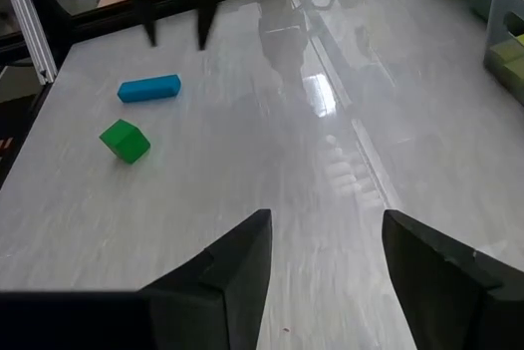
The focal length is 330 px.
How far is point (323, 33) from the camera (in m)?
0.430
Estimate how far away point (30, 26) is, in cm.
48.2
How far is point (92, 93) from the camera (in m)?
0.455
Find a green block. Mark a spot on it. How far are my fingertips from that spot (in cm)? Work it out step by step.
Where the fingertips would meet: at (324, 227), depth ≈ 10.9 cm
Green block: at (122, 137), depth ≈ 32.3 cm
Forward = object depth - fingertip depth = 32.3 - 10.9 = 21.4 cm
Right of the fingertips ≈ -18.2 cm
Down from the fingertips ≈ -5.4 cm
Total distance = √(forward² + right² + down²) = √(21.4² + (-18.2)² + (-5.4)²) = 28.6 cm
